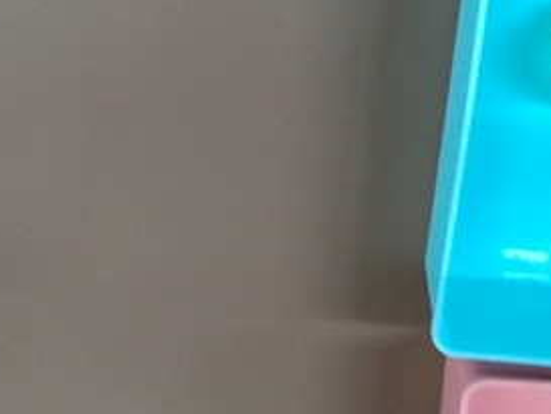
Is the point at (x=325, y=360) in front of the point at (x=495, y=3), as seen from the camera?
No
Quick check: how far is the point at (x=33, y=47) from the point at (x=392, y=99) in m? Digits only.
0.243
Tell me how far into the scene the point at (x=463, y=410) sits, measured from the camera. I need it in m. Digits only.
0.490
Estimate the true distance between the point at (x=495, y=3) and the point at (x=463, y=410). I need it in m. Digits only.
0.251
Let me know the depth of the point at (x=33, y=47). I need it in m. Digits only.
0.516
